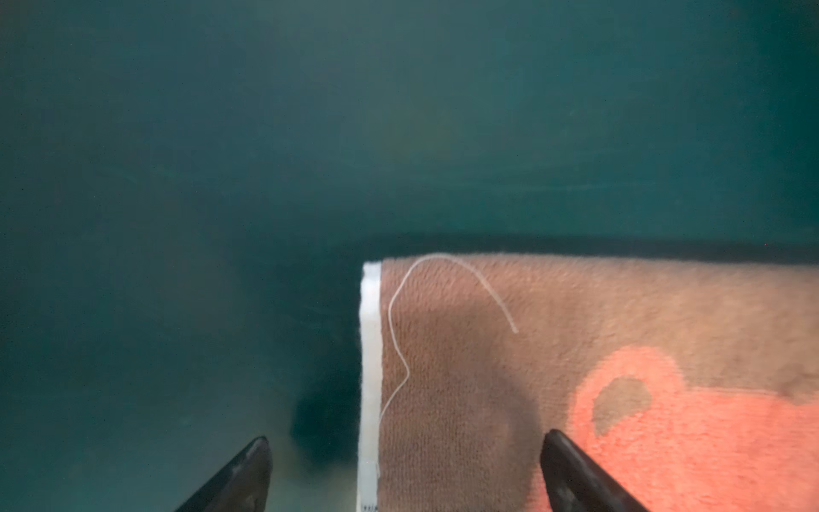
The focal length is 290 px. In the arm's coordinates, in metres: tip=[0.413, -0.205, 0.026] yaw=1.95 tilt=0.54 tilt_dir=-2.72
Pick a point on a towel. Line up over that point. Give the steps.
Towel: pixel (658, 358)
Spot straight below the gripper: (403, 421)
Offset right in the picture ≈ 0.092 m
Offset up in the picture ≈ 0.022 m
Picture right, in the arm's axes = (cos(yaw), sin(yaw)) = (cos(1.95), sin(1.95)) = (-0.370, 0.929)
Picture up, in the arm's axes = (-sin(yaw), cos(yaw)) = (-0.929, -0.370)
Move = offset right · picture right + offset up · picture up = 0.092 · (-0.370, 0.929) + 0.022 · (-0.929, -0.370) = (-0.054, 0.077) m
New position = tip + move = (0.413, -0.205) + (-0.054, 0.077) = (0.359, -0.128) m
Distance to move = √((-0.054)² + 0.077²) = 0.094 m
Lined up to begin with (within 0.02 m)? 0.094 ≥ 0.02, so no
